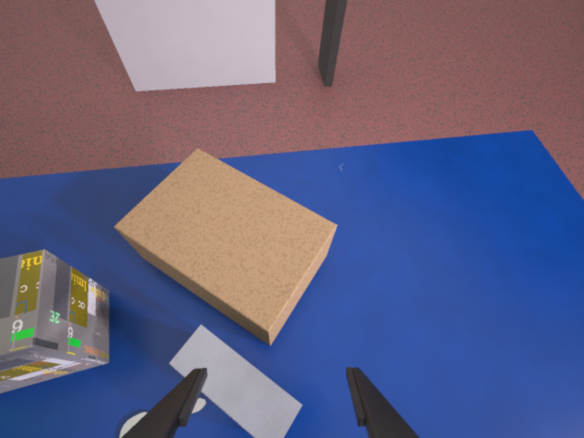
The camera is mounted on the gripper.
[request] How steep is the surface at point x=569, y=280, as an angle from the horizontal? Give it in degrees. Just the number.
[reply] 0
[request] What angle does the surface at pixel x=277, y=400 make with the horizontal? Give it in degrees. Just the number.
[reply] 0
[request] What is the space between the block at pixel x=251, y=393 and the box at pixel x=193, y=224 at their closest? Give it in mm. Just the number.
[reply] 19
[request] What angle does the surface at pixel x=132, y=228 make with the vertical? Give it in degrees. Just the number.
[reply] 90
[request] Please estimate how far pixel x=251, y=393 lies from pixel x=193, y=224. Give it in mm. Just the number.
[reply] 117
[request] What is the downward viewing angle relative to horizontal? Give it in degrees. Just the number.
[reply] 60
